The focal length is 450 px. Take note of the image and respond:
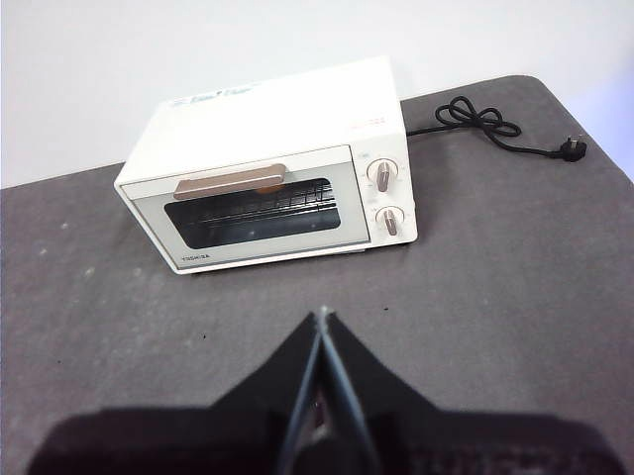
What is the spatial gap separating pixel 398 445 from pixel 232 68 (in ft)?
2.987

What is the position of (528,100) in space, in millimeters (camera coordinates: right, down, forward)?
(383, -256, 845)

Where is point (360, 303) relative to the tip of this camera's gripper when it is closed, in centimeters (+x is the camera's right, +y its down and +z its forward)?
(4.7, 6.3, 45.6)

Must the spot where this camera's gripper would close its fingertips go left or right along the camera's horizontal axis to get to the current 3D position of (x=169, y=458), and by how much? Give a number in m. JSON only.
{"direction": "left", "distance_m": 0.018}

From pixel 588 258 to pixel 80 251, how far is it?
0.797m

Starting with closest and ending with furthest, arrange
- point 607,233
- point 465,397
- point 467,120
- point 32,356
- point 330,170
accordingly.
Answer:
point 465,397, point 330,170, point 607,233, point 32,356, point 467,120

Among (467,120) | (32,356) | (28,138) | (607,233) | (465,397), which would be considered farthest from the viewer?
(28,138)

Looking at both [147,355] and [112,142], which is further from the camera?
[112,142]

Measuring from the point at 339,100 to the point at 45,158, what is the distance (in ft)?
2.461

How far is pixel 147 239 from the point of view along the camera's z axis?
77.9 cm

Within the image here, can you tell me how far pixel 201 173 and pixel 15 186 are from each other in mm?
745

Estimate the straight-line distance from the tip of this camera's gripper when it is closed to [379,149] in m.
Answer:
0.399

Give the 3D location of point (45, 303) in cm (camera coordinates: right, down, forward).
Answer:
(-44.5, 10.7, 71.4)

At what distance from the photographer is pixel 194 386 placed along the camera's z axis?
551 millimetres

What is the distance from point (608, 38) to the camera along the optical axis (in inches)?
34.40

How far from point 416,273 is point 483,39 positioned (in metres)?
0.538

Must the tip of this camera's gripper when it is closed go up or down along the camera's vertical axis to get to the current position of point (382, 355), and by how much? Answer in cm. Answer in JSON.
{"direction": "down", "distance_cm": 11.6}

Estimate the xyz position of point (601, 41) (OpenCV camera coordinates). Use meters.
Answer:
(0.543, -0.383, 0.876)

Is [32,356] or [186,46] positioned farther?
[186,46]

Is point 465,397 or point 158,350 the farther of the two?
point 158,350

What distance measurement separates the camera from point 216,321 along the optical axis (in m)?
0.618

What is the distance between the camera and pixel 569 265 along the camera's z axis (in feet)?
1.849

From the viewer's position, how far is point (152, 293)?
683 mm

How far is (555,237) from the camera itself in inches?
23.68

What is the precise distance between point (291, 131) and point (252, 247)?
179 millimetres

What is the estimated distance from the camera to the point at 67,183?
98.4 cm

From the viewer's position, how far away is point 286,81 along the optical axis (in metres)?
0.648
